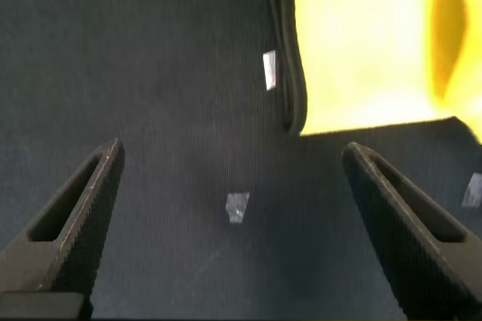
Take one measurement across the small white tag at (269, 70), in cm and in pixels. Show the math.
Actual span ≈ 2.7 cm
Edges: (269, 52), (270, 89)
Apparent span = √((270 − 269)² + (89 − 52)²) = 37 px
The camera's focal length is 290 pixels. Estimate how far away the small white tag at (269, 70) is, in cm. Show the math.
Depth = focal length × actual span / apparent span = 290 × 2.7 / 37 = 21.2 cm
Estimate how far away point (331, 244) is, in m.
0.255
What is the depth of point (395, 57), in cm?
21.0
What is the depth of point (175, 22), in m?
0.210
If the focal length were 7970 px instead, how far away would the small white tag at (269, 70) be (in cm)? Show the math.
Depth = focal length × actual span / apparent span = 7970 × 2.7 / 37 = 581.6 cm
